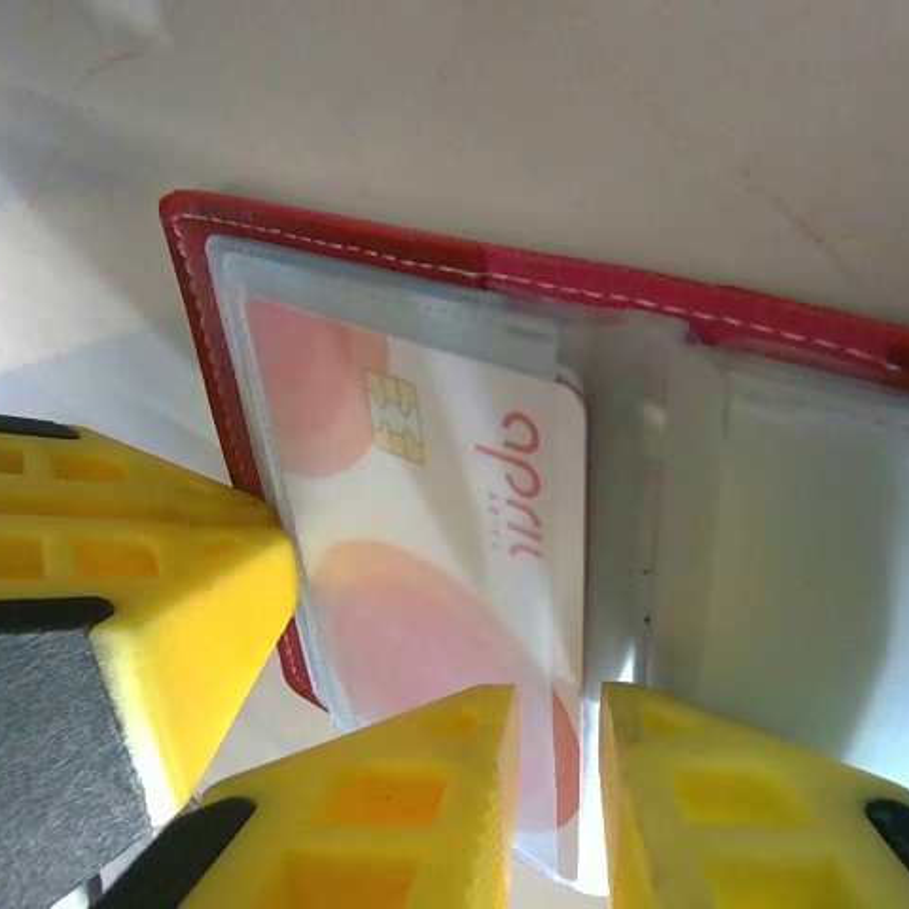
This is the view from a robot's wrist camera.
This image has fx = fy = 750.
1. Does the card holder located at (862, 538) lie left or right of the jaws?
I'd say right.
